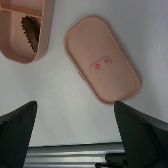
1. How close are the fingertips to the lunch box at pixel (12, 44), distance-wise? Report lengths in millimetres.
257mm
